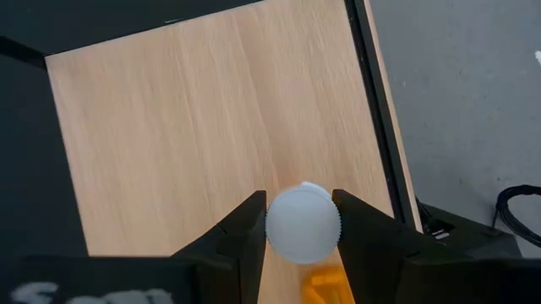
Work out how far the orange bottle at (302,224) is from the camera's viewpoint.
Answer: 0.093 m
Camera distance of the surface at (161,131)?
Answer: 0.175 m
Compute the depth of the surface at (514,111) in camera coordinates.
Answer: 1.016 m
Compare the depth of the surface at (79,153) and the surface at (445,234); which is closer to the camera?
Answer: the surface at (79,153)
